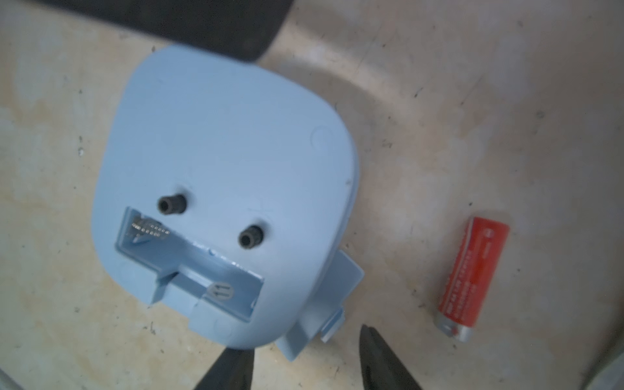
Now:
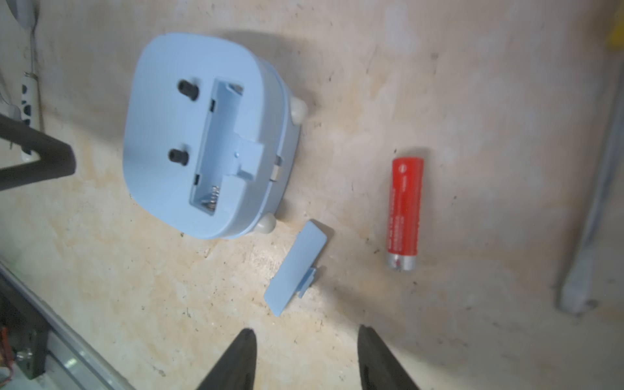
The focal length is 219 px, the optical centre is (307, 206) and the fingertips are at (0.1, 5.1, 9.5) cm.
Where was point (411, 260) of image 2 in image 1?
[469, 332]
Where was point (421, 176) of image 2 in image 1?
[503, 245]
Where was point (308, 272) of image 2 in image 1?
[338, 311]
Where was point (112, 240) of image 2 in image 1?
[35, 207]
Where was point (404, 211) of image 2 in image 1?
[477, 279]
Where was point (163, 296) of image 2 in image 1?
[115, 301]
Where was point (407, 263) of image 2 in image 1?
[464, 333]
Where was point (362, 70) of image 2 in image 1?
[457, 100]
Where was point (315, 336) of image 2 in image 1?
[326, 382]
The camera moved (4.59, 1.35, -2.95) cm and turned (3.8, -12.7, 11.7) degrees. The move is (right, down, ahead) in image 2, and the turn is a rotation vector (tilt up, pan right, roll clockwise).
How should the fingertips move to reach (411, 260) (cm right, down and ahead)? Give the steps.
Match in image 1: (469, 332)
Lens distortion: small
Corrected for the turn = (469, 332) rotated by (-3.8, 12.7, -11.7) degrees = (605, 335)
Shift in x = 605 - 411 = 194 px
Pixels from centre = 605 - 307 = 298 px
Depth = (focal length * move right - pixels from centre * move ahead) / shift = (219 * 4.59 - 298 * (-2.95)) / 194 = (1005.21 - (-879.1)) / 194 = 1884.31 / 194 = 9.7 cm
Right of the camera = (x - centre x) * depth / focal length = (411 - 307) * 9.7 / 219 = 4.6 cm
Down from the camera = (y - centre y) * depth / focal length = (260 - 206) * 9.7 / 219 = 2.4 cm
From the fingertips = (right, down, depth) - fingertips = (4.6, 2.4, 9.7) - (0.1, 5.1, 9.5) = (4.5, -2.7, 0.2) cm
If I closed now, would that point be between the fingertips? no
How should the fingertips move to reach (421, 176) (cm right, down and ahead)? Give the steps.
Match in image 1: (503, 245)
Lens distortion: small
Corrected for the turn = (503, 245) rotated by (-3.8, 12.7, -11.7) degrees = (624, 215)
Shift in x = 624 - 421 = 203 px
Pixels from centre = 624 - 307 = 317 px
Depth = (focal length * move right - pixels from centre * move ahead) / shift = (219 * 4.59 - 317 * (-2.95)) / 203 = (1005.21 - (-935.15)) / 203 = 1940.36 / 203 = 9.6 cm
Right of the camera = (x - centre x) * depth / focal length = (421 - 307) * 9.6 / 219 = 5.0 cm
Down from the camera = (y - centre y) * depth / focal length = (176 - 206) * 9.6 / 219 = -1.3 cm
From the fingertips = (right, down, depth) - fingertips = (5.0, -1.3, 9.6) - (0.1, 5.1, 9.5) = (4.9, -6.4, 0.1) cm
If I closed now, would that point be between the fingertips? no
